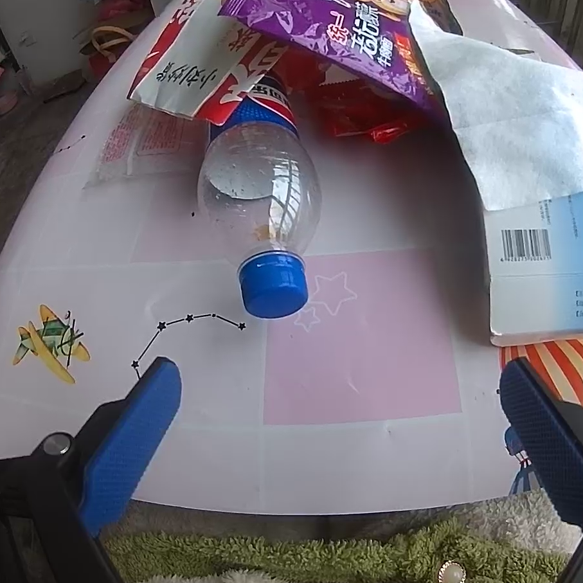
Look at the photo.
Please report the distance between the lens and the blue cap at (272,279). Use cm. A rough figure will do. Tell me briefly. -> Looking through the camera, the blue cap at (272,279) is about 17 cm away.
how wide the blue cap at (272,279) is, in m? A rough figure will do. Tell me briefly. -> The blue cap at (272,279) is roughly 0.03 m across.
